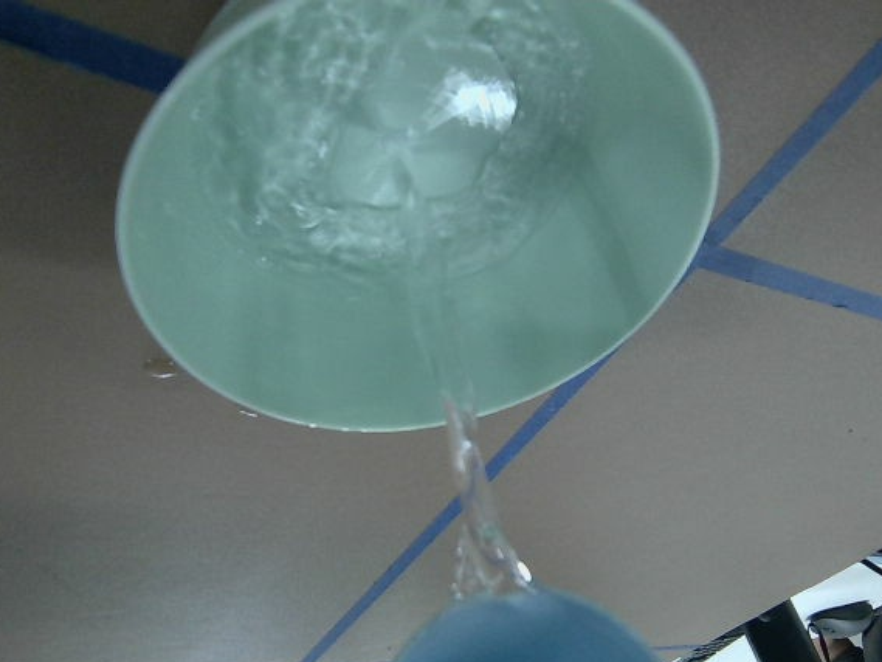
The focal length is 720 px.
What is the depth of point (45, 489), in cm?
25.0
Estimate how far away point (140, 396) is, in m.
0.22
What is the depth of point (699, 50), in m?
0.17
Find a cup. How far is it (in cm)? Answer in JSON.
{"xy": [544, 127], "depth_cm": 17.3}
